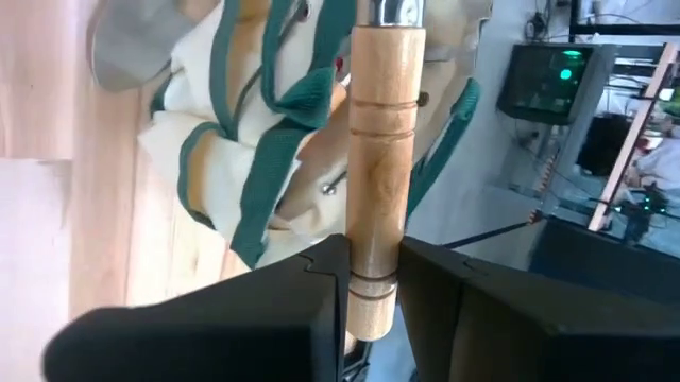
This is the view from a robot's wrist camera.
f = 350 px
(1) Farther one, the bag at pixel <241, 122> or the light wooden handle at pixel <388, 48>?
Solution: The bag is farther.
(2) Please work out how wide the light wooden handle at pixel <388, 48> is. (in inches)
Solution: Close to 0.6 inches.
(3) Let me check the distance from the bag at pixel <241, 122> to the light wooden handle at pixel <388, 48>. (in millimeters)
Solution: Just about 103 millimeters.
